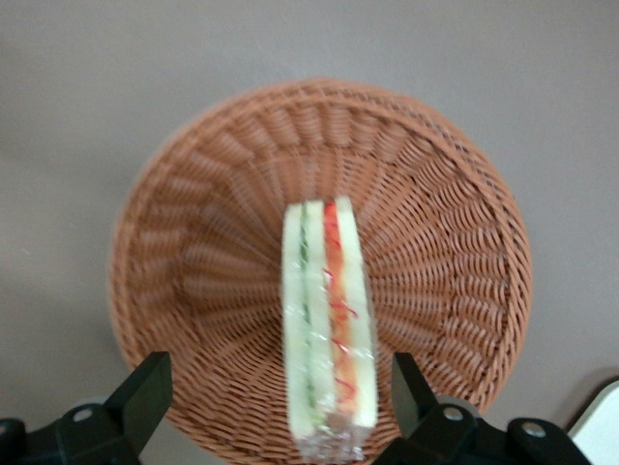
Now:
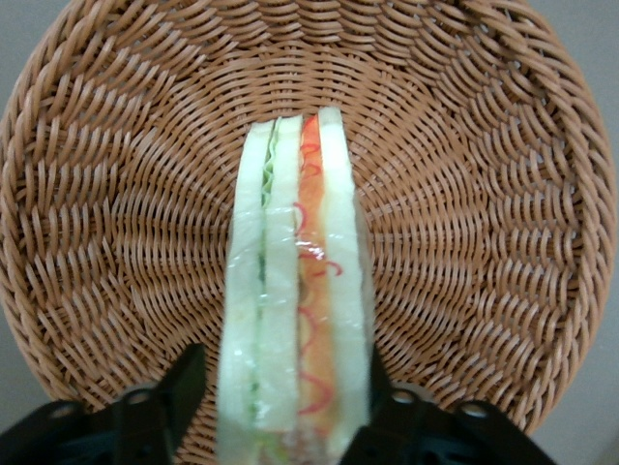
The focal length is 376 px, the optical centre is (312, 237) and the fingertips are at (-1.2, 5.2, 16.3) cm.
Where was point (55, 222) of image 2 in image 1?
[148, 271]
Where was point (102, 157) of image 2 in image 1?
[177, 223]
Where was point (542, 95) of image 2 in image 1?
[483, 198]
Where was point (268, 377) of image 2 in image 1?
[317, 383]
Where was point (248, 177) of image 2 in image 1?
[289, 248]
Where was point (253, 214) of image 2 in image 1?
[297, 276]
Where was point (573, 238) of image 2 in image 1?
[505, 287]
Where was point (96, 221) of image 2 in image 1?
[172, 268]
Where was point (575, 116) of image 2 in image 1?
[504, 214]
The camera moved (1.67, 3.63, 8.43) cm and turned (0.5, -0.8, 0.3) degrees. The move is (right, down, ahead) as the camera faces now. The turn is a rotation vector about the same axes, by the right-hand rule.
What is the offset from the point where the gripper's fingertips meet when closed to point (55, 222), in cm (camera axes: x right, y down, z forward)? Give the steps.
In image 1: (148, 271)
Lens distortion: small
With the camera's turn undone = (148, 271) rotated by (-0.5, 0.8, -0.3) degrees = (154, 275)
Parallax in x = 154 - 55 = 99 px
Pixels from centre = 154 - 312 = -158 px
Depth = (focal length * move right - pixels from centre * move ahead) / parallax = (376 * 1.67 - (-158) * 8.43) / 99 = (627.92 - (-1331.94)) / 99 = 1959.86 / 99 = 19.8 cm
Right of the camera = (x - centre x) * depth / focal length = (55 - 312) * 19.8 / 376 = -13.5 cm
Down from the camera = (y - centre y) * depth / focal length = (222 - 237) * 19.8 / 376 = -0.8 cm
From the fingertips = (right, down, depth) - fingertips = (-13.5, -0.8, 19.8) - (-1.2, 5.2, 16.3) = (-12.3, -6.0, 3.5) cm
Between the fingers? no
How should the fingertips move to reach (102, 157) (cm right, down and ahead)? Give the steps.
In image 1: (177, 223)
Lens distortion: small
With the camera's turn undone = (177, 223) rotated by (-0.5, 0.8, -0.3) degrees = (183, 227)
Parallax in x = 183 - 102 = 81 px
Pixels from centre = 183 - 312 = -129 px
Depth = (focal length * move right - pixels from centre * move ahead) / parallax = (376 * 1.67 - (-129) * 8.43) / 81 = (627.92 - (-1087.47)) / 81 = 1715.39 / 81 = 21.2 cm
Right of the camera = (x - centre x) * depth / focal length = (102 - 312) * 21.2 / 376 = -11.8 cm
Down from the camera = (y - centre y) * depth / focal length = (157 - 237) * 21.2 / 376 = -4.5 cm
From the fingertips = (right, down, depth) - fingertips = (-11.8, -4.5, 21.2) - (-1.2, 5.2, 16.3) = (-10.6, -9.7, 4.9) cm
Between the fingers? no
